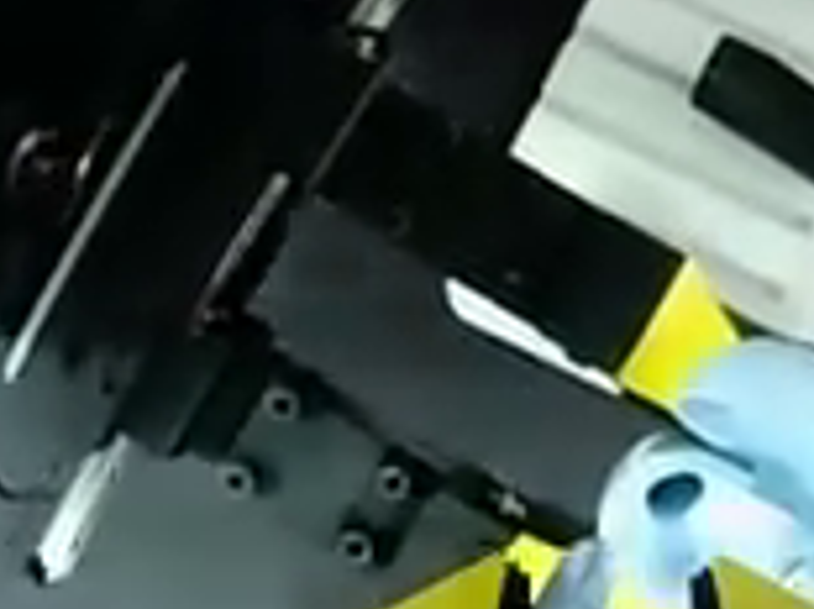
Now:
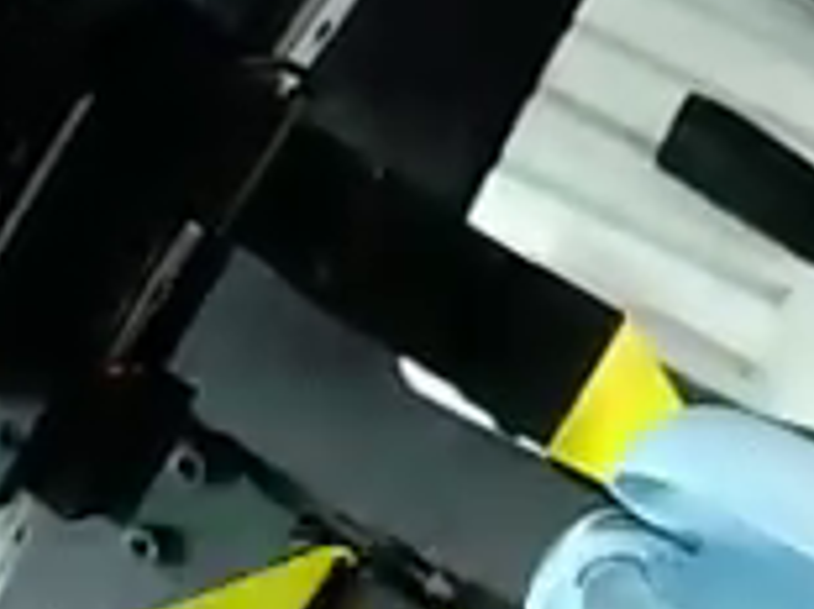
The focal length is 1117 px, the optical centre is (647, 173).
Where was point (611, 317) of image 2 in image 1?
[673, 260]
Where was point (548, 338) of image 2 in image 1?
[616, 281]
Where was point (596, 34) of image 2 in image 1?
out of view
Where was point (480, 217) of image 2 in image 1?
[526, 152]
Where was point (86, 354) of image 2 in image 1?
[180, 305]
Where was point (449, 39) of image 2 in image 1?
out of view
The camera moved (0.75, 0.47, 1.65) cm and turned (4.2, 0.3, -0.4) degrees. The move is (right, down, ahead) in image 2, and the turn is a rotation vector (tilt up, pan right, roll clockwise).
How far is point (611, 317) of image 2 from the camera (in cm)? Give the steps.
In image 1: (673, 260)
Lens distortion: small
Without the rotation = (673, 260) rotated by (-4.2, -0.3, 0.4) degrees = (666, 343)
Disparity in x = 666 - 611 = 55 px
Pixels from centre = 666 - 647 = 19 px
Depth = (focal length * move right - pixels from centre * move ahead) / disparity = (1117 * 0.75 - 19 * 1.65) / 55 = (837.75 - 31.35) / 55 = 806.4 / 55 = 14.7 cm
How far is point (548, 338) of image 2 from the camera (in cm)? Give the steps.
In image 1: (616, 281)
Lens distortion: small
Without the rotation = (616, 281) rotated by (-4.2, -0.3, 0.4) degrees = (609, 364)
Disparity in x = 609 - 548 = 61 px
Pixels from centre = 609 - 647 = -38 px
Depth = (focal length * move right - pixels from centre * move ahead) / disparity = (1117 * 0.75 - (-38) * 1.65) / 61 = (837.75 - (-62.7)) / 61 = 900.45 / 61 = 14.8 cm
